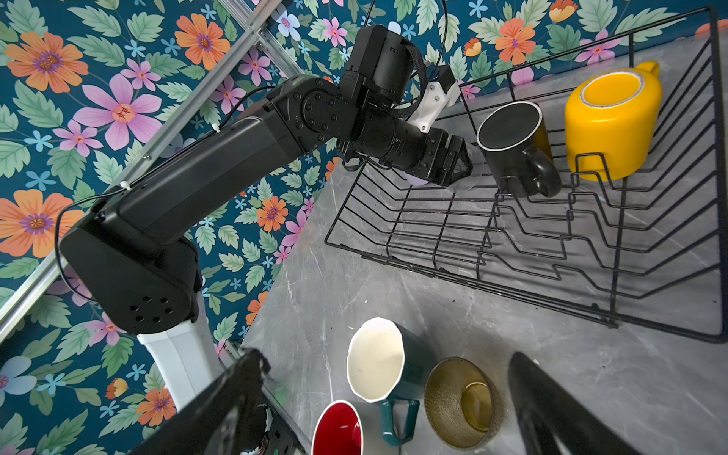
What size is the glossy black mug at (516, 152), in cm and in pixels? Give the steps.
Actual size ≈ 12.0 cm
Opposite edges: (504, 106), (528, 195)
Size in pixels = √((528 − 504)² + (195 − 106)²) = 92 px
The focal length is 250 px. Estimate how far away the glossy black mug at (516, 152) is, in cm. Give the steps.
Distance from the camera = focal length × actual size ÷ size in pixels = 250 × 12.0 ÷ 92 = 32.6 cm
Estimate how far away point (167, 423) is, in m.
0.061
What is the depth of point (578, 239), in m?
0.331
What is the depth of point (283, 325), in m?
0.607
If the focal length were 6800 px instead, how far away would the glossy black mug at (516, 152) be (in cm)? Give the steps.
Distance from the camera = focal length × actual size ÷ size in pixels = 6800 × 12.0 ÷ 92 = 887.0 cm
